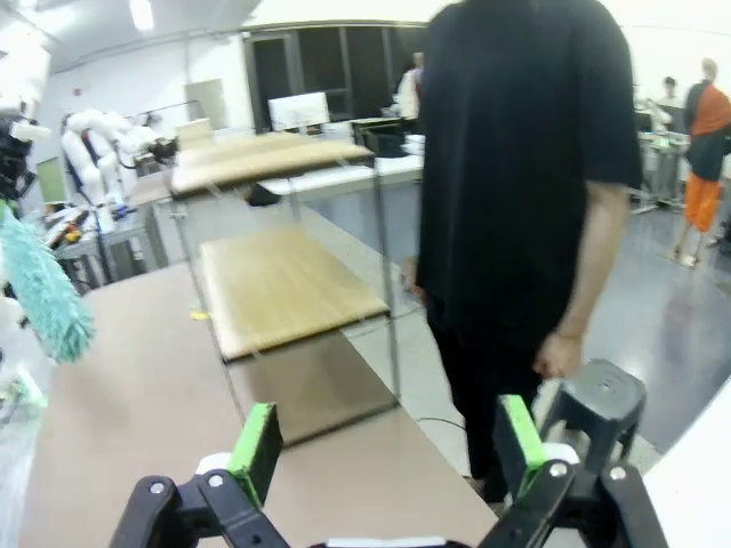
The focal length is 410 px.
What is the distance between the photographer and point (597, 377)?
3.710 feet

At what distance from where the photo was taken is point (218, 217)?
455.7 centimetres

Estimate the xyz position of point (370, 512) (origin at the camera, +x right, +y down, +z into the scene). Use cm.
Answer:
(0.5, 25.5, 41.3)

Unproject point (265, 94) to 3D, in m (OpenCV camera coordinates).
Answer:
(-1.603, -3.047, 5.934)

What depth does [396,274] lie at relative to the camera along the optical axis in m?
2.87

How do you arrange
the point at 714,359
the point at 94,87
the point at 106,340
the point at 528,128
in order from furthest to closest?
the point at 94,87, the point at 714,359, the point at 106,340, the point at 528,128

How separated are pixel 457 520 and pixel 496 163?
487 millimetres

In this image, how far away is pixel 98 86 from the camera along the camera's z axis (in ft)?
14.77

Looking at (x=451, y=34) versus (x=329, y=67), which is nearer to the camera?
(x=451, y=34)

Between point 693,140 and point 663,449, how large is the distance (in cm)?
230.6

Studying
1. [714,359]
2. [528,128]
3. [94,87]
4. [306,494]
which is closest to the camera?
[306,494]

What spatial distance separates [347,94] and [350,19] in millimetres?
1340

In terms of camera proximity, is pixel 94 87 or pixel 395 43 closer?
pixel 94 87

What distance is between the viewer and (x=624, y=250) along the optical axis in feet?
9.36

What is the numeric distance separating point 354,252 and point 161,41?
15.304 ft

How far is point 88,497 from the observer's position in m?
0.42

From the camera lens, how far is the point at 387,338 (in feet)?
6.94

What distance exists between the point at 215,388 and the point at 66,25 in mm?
5043

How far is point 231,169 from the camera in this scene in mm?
389

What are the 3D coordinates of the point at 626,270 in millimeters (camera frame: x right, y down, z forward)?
(1894, -111, 2574)

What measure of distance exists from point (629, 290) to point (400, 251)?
1.72 meters

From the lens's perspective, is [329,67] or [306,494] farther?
[329,67]

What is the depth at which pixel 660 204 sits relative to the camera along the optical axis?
12.410 ft
